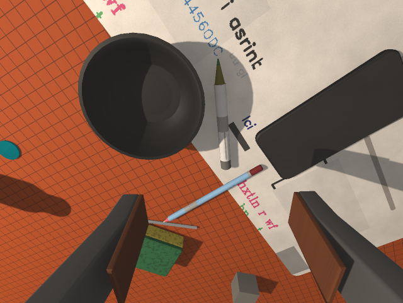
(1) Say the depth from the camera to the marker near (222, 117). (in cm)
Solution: around 21.6 cm
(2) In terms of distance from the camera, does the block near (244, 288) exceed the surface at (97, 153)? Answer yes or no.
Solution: yes
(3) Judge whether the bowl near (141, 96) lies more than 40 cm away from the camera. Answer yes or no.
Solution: no
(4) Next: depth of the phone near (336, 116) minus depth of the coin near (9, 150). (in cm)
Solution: around -3.3 cm
